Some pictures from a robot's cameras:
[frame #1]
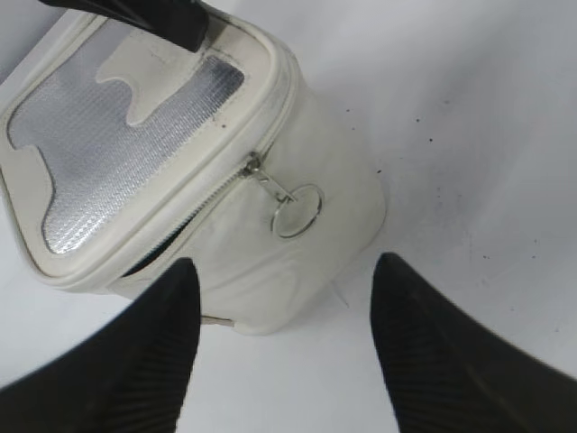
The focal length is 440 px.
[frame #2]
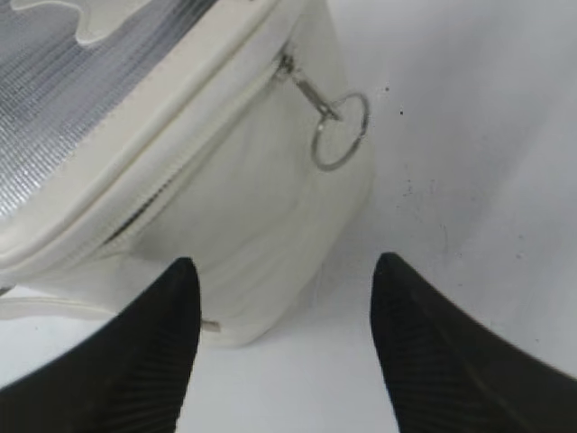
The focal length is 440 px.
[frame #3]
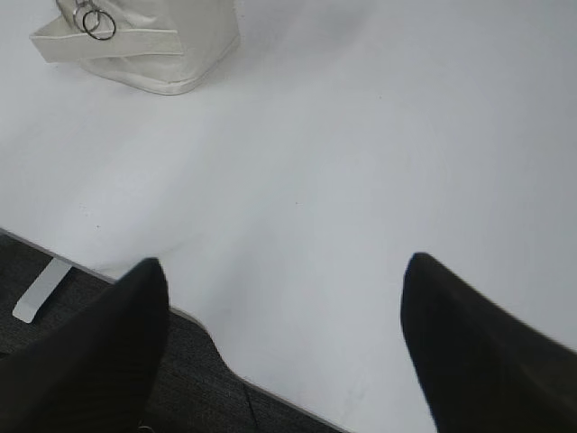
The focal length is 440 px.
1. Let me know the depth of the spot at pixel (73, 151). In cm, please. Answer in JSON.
{"result_cm": 47.2}
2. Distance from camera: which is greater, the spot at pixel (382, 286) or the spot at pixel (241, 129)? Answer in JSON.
{"result": "spot at pixel (241, 129)"}
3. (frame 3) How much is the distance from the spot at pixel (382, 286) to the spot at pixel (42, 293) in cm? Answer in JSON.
{"result_cm": 111.2}
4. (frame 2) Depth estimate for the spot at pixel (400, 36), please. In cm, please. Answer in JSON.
{"result_cm": 20.9}
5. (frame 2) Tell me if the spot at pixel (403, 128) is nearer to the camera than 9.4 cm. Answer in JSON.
{"result": false}
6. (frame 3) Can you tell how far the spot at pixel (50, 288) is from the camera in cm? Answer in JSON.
{"result_cm": 117.9}
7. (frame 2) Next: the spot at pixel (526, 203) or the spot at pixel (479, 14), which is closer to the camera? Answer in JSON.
{"result": "spot at pixel (526, 203)"}
